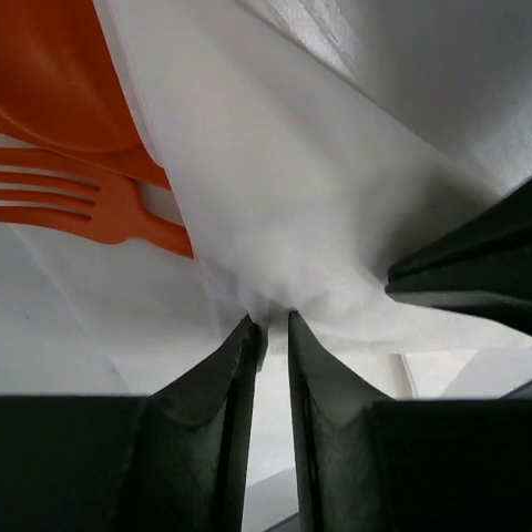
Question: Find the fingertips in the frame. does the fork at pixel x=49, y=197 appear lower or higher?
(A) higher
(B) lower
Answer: A

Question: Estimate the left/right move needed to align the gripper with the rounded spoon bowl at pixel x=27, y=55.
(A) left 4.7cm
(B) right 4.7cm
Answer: A

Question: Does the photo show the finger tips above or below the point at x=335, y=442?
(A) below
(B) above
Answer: B

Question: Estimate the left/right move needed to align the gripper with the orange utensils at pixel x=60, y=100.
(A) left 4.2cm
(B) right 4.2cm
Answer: A

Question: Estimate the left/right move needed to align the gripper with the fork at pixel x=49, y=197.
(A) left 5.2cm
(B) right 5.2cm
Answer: A

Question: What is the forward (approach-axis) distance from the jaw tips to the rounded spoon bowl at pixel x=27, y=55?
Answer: 0.5cm.

